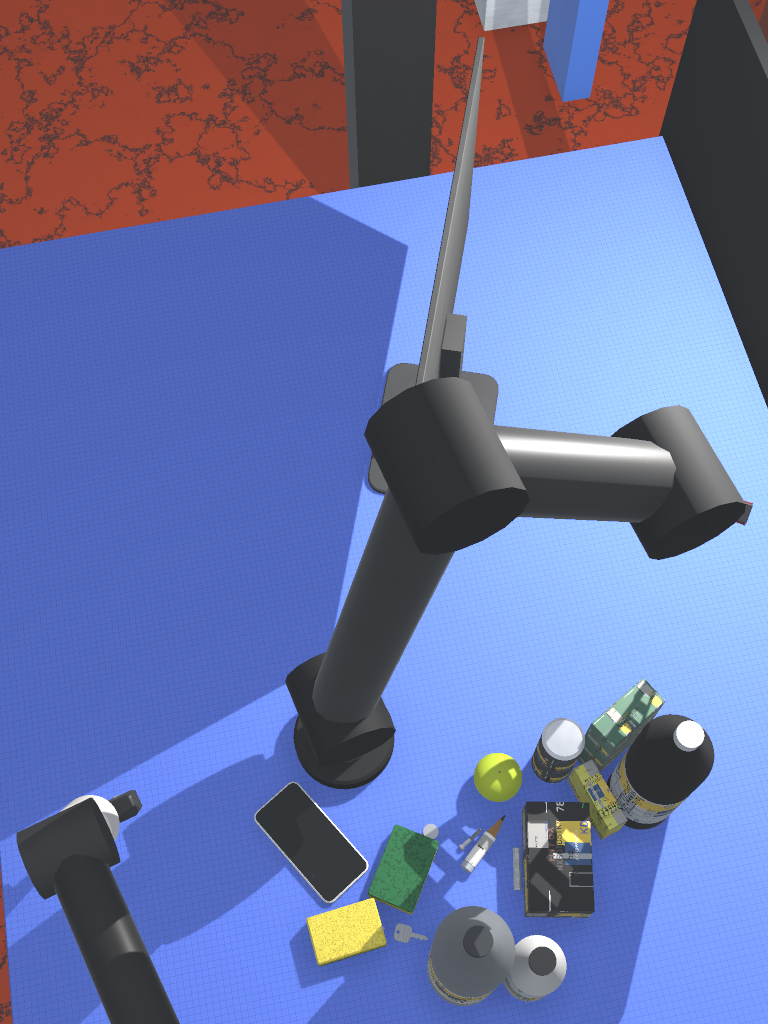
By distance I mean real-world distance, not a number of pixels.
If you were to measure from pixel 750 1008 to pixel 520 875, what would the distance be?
0.315 meters

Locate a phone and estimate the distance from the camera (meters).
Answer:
(311, 842), 1.602 meters

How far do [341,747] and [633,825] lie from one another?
411 mm

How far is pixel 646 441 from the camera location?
3.760 feet

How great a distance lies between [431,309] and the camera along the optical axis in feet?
4.483

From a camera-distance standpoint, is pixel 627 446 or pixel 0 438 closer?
pixel 627 446

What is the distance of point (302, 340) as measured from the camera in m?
1.928

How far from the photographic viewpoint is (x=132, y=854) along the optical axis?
5.266ft

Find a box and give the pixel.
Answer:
(557, 860)

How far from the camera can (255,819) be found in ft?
5.299

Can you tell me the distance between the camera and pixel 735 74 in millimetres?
1761

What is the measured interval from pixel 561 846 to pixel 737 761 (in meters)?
0.283

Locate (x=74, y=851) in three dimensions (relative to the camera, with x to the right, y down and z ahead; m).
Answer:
(-0.304, 0.333, 1.229)

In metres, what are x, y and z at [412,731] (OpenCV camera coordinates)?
(0.038, 0.293, 1.670)

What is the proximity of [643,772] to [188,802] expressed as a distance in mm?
596

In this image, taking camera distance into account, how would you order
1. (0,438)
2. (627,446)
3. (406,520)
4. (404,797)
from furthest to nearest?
(0,438), (404,797), (627,446), (406,520)

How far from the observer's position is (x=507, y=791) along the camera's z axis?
158.8 centimetres

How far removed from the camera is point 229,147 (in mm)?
3121

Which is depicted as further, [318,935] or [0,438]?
[0,438]
